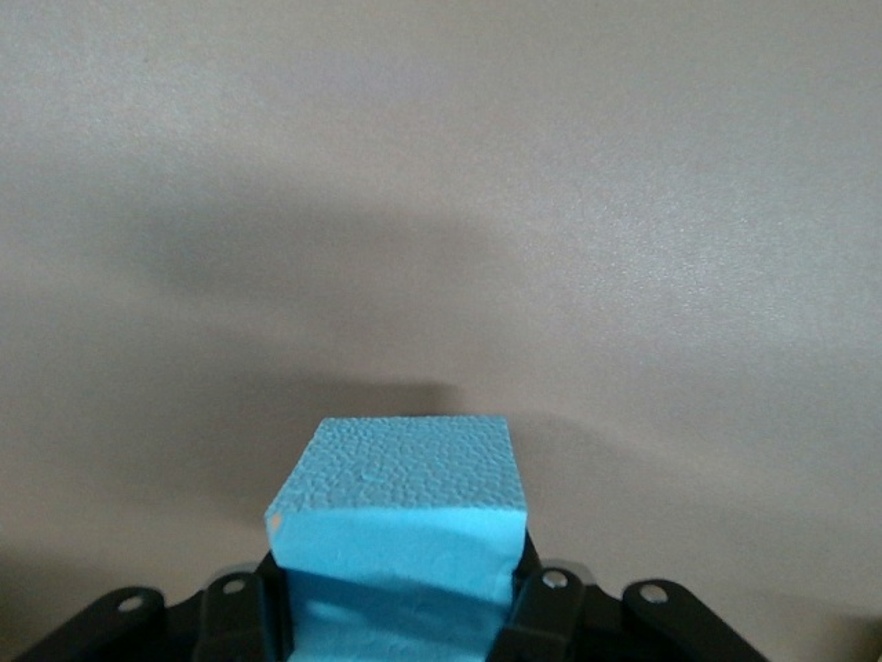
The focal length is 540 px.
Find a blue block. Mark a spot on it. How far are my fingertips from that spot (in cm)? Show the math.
Where the fingertips would meet: at (409, 527), depth: about 16.4 cm
Blue block: at (396, 520), depth: about 11.9 cm
Ahead = object depth - fingertip depth = 11.9 - 16.4 = -4.5 cm
Right of the fingertips: about 0.0 cm
Down from the fingertips: about -1.8 cm
Distance = sqrt(ahead^2 + right^2 + down^2) = sqrt((-4.5)^2 + 0.0^2 + (-1.8)^2) = 4.8 cm
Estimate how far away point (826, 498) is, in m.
0.213
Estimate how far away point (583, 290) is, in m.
0.202
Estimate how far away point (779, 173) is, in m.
0.192
